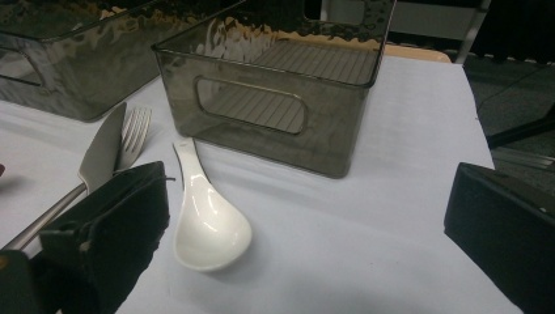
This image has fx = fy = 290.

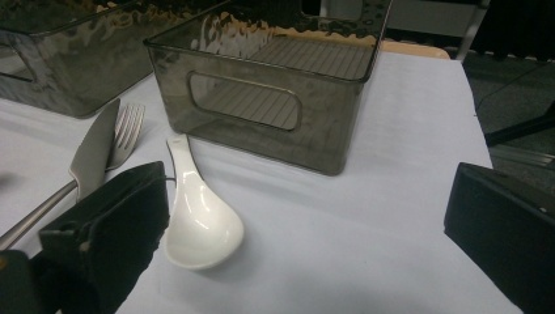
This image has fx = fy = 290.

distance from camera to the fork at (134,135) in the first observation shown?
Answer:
Roughly 24.5 cm from the viewpoint.
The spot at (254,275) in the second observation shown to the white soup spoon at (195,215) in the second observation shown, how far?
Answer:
I'd say 5.0 cm.
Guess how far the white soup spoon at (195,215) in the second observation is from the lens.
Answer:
Somewhere near 17.1 cm.
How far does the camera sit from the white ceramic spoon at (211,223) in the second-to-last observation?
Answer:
It's about 17.0 cm away.
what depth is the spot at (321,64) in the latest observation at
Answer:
Estimated at 34.5 cm.
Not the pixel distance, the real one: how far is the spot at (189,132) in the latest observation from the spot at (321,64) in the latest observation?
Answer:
It's about 19.0 cm.
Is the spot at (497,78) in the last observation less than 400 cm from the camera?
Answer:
yep
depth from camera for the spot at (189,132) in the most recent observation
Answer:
The depth is 23.6 cm.
